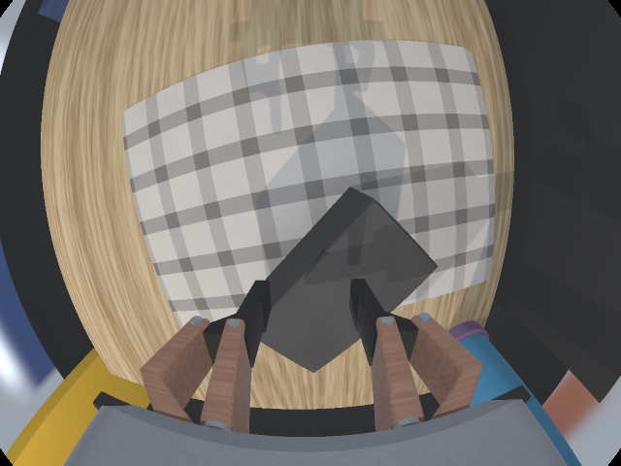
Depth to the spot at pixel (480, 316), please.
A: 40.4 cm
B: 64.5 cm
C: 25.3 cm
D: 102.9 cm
C
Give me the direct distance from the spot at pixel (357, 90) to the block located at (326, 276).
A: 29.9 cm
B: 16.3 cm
B
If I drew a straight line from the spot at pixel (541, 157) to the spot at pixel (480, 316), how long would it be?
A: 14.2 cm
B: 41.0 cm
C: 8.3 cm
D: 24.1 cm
B
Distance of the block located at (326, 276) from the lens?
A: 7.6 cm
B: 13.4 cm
B
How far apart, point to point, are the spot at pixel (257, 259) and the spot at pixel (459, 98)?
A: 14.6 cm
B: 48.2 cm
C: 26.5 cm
C
